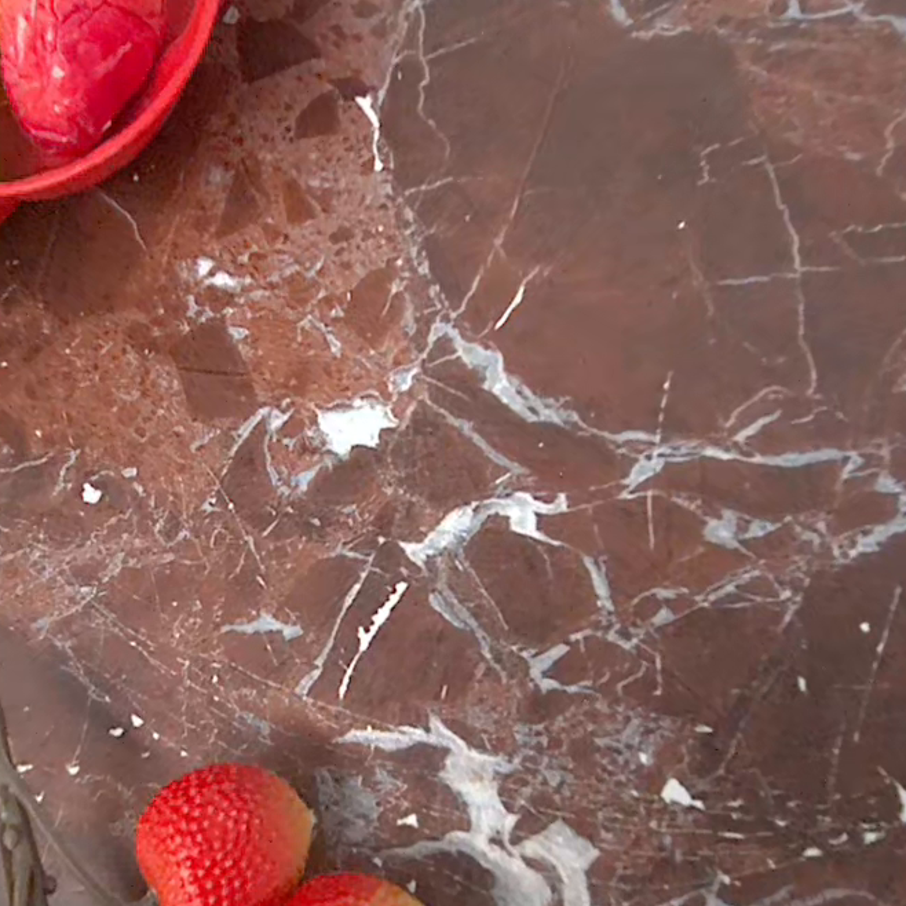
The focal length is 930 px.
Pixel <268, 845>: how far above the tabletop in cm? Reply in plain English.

It's 3.0cm up.

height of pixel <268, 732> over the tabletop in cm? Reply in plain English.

It's 0.0cm up.

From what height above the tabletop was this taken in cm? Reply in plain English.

The camera is at 22.9cm.

